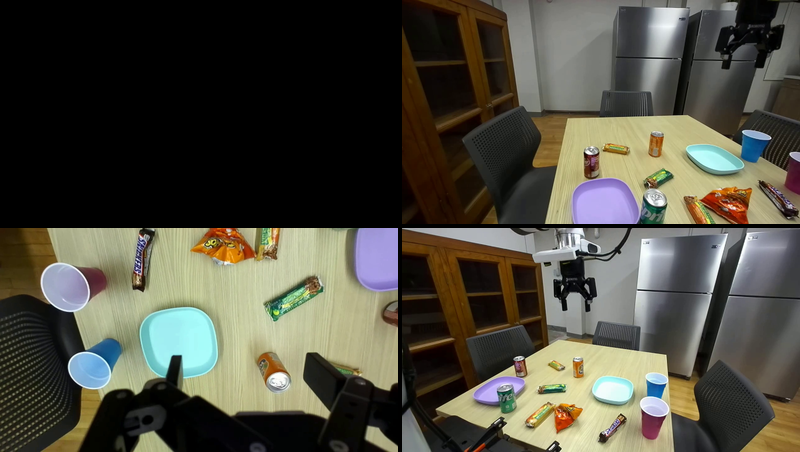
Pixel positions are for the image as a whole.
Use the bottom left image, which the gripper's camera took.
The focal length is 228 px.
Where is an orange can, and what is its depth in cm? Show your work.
Pixel: (273, 372)
Opposite edges: (263, 379), (283, 365)
Span in pixels = sqrt((283 - 263)^2 + (379 - 365)^2) = 24 px
Actual span: about 5.5 cm
Depth = focal length * actual span / span in pixels = 228 * 5.5 / 24 = 52.2 cm
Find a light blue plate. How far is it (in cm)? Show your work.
Pixel: (180, 336)
Opposite edges: (141, 348), (216, 337)
Span in pixels = sqrt((216 - 141)^2 + (348 - 337)^2) = 76 px
Actual span: about 19.0 cm
Depth = focal length * actual span / span in pixels = 228 * 19.0 / 76 = 57.0 cm
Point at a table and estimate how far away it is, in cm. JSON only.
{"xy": [236, 290], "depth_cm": 53.6}
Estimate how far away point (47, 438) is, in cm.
72.4
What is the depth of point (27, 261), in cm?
130.3
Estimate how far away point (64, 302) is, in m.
0.461
